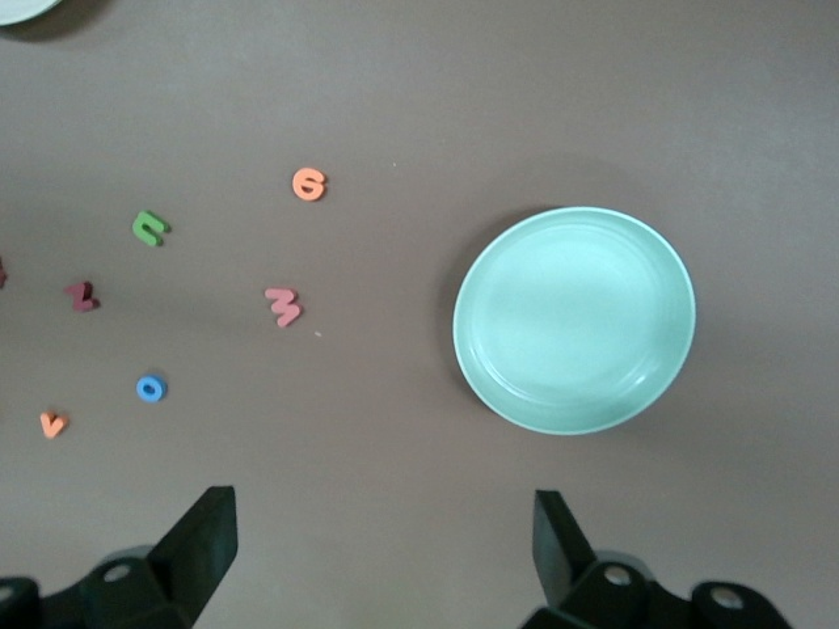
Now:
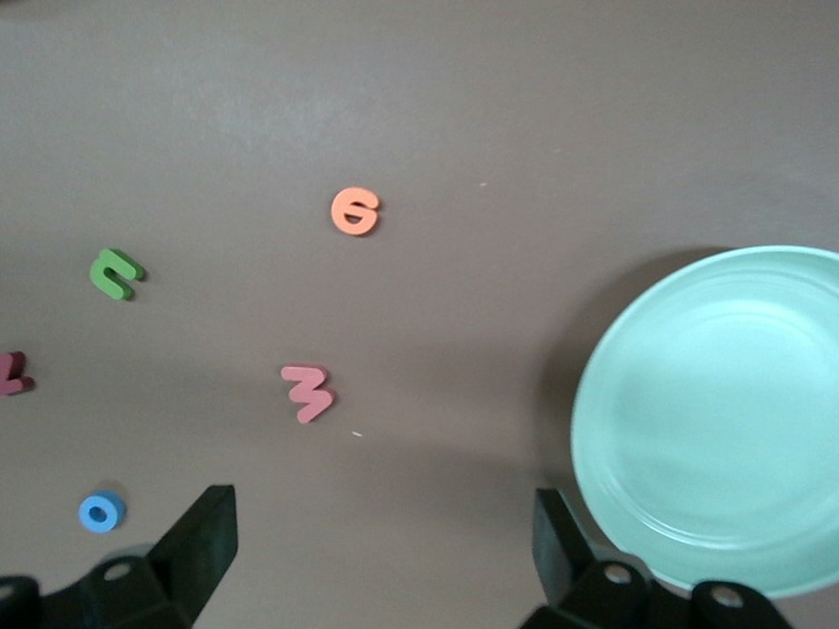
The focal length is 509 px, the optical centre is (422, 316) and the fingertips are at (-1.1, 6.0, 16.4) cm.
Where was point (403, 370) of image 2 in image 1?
[346, 290]
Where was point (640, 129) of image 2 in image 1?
[501, 123]
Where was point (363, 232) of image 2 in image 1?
[315, 198]
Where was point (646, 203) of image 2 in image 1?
[505, 176]
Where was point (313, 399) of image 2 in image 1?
[287, 310]
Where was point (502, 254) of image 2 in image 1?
[409, 212]
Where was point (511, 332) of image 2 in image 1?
[417, 265]
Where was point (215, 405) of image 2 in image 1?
[222, 316]
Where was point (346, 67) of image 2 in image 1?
[298, 82]
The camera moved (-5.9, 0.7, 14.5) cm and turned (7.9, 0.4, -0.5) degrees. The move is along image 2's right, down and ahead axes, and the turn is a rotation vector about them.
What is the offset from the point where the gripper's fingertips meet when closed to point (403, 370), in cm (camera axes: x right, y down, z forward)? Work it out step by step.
In image 1: (346, 290)
Lens distortion: small
Without the rotation = (346, 290) rotated by (-7.9, -0.4, 0.5) degrees = (342, 360)
Disparity in x = 342 − 403 = -61 px
Pixels from centre = 342 − 422 = -80 px
Depth = (focal length × move right − pixels from centre × move ahead) ÷ disparity = (509 × (-5.9) − (-80) × 14.5) ÷ (-61) = (-3003.1 − (-1160)) ÷ (-61) = -1843.1 ÷ (-61) = 30.2 cm
Right of the camera = (x − centre x) × depth ÷ focal length = (403 − 422) × 30.2 ÷ 509 = -1.1 cm
Down from the camera = (y − centre y) × depth ÷ focal length = (370 − 316) × 30.2 ÷ 509 = 3.2 cm
Offset = (right, down, depth) − fingertips = (-1.1, 3.2, 30.2) − (-1.1, 6.0, 16.4) = (0.0, -2.8, 13.8) cm
If I closed now, would that point be between the fingertips? no
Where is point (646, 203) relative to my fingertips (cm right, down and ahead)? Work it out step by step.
In image 1: (505, 176)
Lens distortion: small
Without the rotation = (505, 176) rotated by (-7.9, -0.4, 0.5) degrees = (500, 250)
Disparity in x = 500 − 646 = -146 px
Pixels from centre = 500 − 422 = 78 px
Depth = (focal length × move right − pixels from centre × move ahead) ÷ disparity = (509 × (-5.9) − 78 × 14.5) ÷ (-146) = (-3003.1 − 1131) ÷ (-146) = -4134.1 ÷ (-146) = 28.3 cm
Right of the camera = (x − centre x) × depth ÷ focal length = (646 − 422) × 28.3 ÷ 509 = 12.5 cm
Down from the camera = (y − centre y) × depth ÷ focal length = (203 − 316) × 28.3 ÷ 509 = -6.3 cm
Offset = (right, down, depth) − fingertips = (12.5, -6.3, 28.3) − (-1.1, 6.0, 16.4) = (13.6, -12.3, 11.9) cm
If I closed now, would that point be between the fingertips? no
